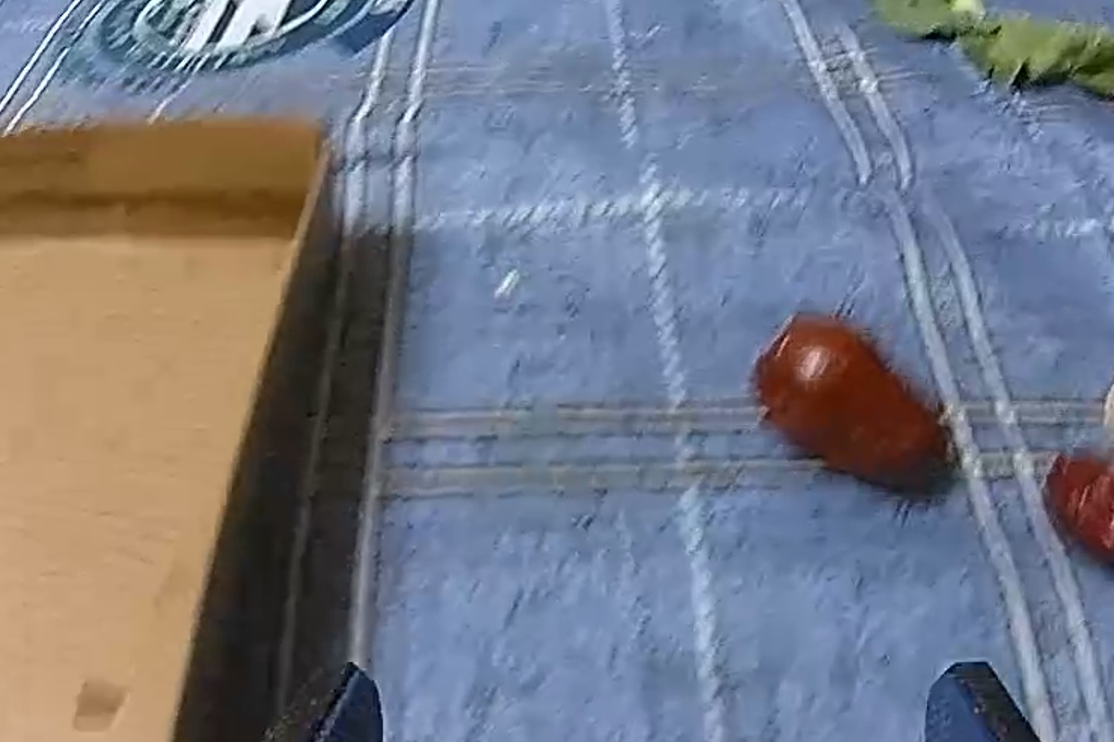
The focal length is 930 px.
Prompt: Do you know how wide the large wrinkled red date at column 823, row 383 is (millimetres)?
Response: roughly 26 millimetres

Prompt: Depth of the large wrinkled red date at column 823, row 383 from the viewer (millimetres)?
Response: I'd estimate 197 millimetres.

